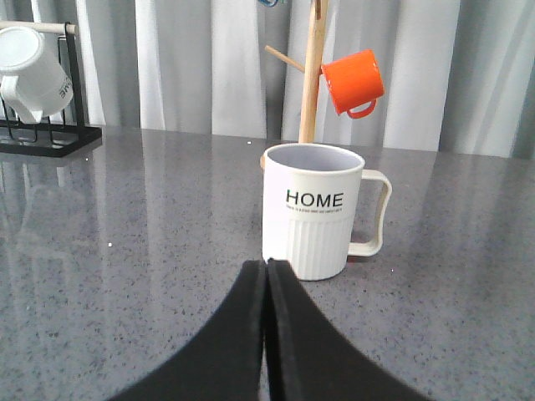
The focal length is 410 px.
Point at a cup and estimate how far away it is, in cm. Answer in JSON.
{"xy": [311, 179], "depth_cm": 30.6}
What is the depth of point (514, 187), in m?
0.584
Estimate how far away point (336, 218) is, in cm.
32.2
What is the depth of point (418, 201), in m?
0.516
